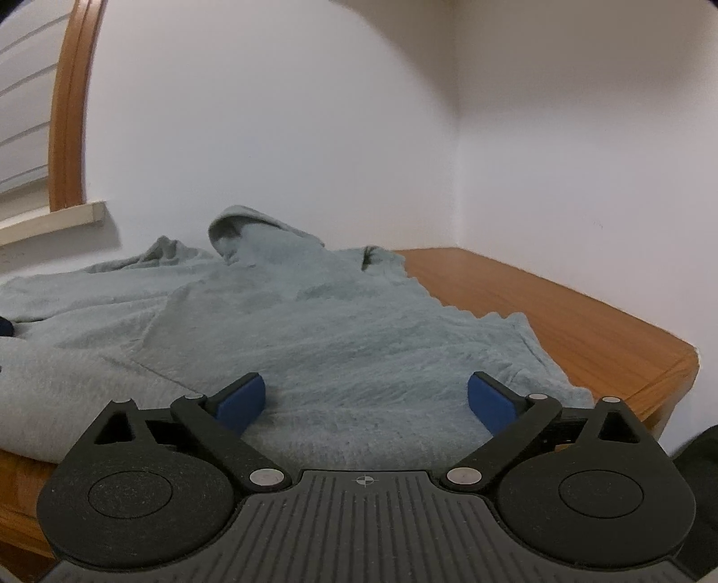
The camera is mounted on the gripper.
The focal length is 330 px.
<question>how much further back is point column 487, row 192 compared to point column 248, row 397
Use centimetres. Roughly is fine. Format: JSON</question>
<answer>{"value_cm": 35}</answer>
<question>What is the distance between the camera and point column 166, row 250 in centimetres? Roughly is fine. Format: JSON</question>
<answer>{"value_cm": 39}</answer>
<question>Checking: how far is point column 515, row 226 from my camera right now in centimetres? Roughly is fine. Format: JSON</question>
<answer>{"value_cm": 42}</answer>
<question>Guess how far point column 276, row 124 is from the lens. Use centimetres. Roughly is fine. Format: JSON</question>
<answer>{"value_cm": 40}</answer>
